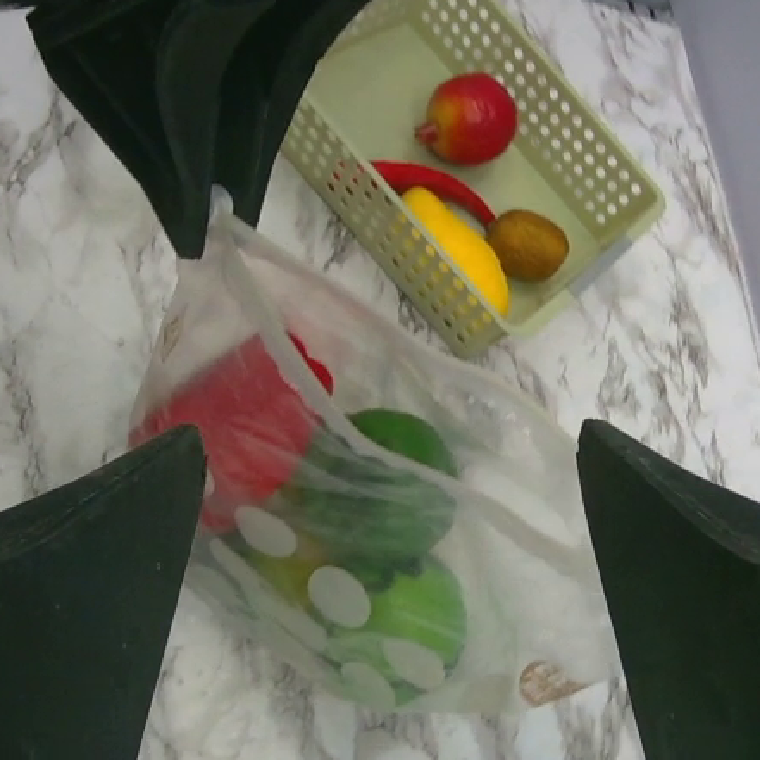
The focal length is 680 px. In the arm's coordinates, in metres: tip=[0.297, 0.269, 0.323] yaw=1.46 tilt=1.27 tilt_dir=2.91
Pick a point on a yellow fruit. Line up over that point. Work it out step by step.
Yellow fruit: pixel (471, 252)
Going straight down, the gripper lands at: (264, 522)
Offset right in the image ≈ 0.149 m
Offset up in the image ≈ 0.208 m
Image right, in the arm's axes = (cos(yaw), sin(yaw)) = (cos(1.46), sin(1.46)) = (0.111, 0.994)
Image up, in the arm's axes = (-sin(yaw), cos(yaw)) = (-0.994, 0.111)
Move = offset right × image right + offset up × image up = 0.149 × (0.111, 0.994) + 0.208 × (-0.994, 0.111) = (-0.190, 0.171) m
Target = tip + move = (0.297, 0.269) + (-0.190, 0.171) = (0.107, 0.440) m
Distance to move = √((-0.190)² + 0.171²) = 0.256 m
Lined up before the move (within 0.02 m)? 0.256 ≥ 0.02, so no
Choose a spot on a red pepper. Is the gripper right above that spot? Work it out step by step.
Red pepper: pixel (402, 174)
Going straight down, the gripper lands at: (264, 522)
Offset right in the image ≈ 0.107 m
Offset up in the image ≈ 0.283 m
Image right, in the arm's axes = (cos(yaw), sin(yaw)) = (cos(1.46), sin(1.46)) = (0.111, 0.994)
Image up, in the arm's axes = (-sin(yaw), cos(yaw)) = (-0.994, 0.111)
Move = offset right × image right + offset up × image up = 0.107 × (0.111, 0.994) + 0.283 × (-0.994, 0.111) = (-0.269, 0.138) m
Target = tip + move = (0.297, 0.269) + (-0.269, 0.138) = (0.028, 0.407) m
Distance to move = √((-0.269)² + 0.138²) = 0.302 m
Lined up (within 0.02 m)? 0.302 ≥ 0.02, so no
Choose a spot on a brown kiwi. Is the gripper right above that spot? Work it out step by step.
Brown kiwi: pixel (528, 243)
Going straight down, the gripper lands at: (264, 522)
Offset right in the image ≈ 0.206 m
Offset up in the image ≈ 0.233 m
Image right, in the arm's axes = (cos(yaw), sin(yaw)) = (cos(1.46), sin(1.46)) = (0.111, 0.994)
Image up, in the arm's axes = (-sin(yaw), cos(yaw)) = (-0.994, 0.111)
Move = offset right × image right + offset up × image up = 0.206 × (0.111, 0.994) + 0.233 × (-0.994, 0.111) = (-0.209, 0.231) m
Target = tip + move = (0.297, 0.269) + (-0.209, 0.231) = (0.088, 0.500) m
Distance to move = √((-0.209)² + 0.231²) = 0.312 m
Lined up (within 0.02 m)? 0.312 ≥ 0.02, so no
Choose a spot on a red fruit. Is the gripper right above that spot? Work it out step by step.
Red fruit: pixel (471, 123)
Going straight down, the gripper lands at: (264, 522)
Offset right in the image ≈ 0.152 m
Offset up in the image ≈ 0.320 m
Image right, in the arm's axes = (cos(yaw), sin(yaw)) = (cos(1.46), sin(1.46)) = (0.111, 0.994)
Image up, in the arm's axes = (-sin(yaw), cos(yaw)) = (-0.994, 0.111)
Move = offset right × image right + offset up × image up = 0.152 × (0.111, 0.994) + 0.320 × (-0.994, 0.111) = (-0.301, 0.187) m
Target = tip + move = (0.297, 0.269) + (-0.301, 0.187) = (-0.004, 0.456) m
Distance to move = √((-0.301)² + 0.187²) = 0.354 m
Lined up (within 0.02 m)? 0.354 ≥ 0.02, so no
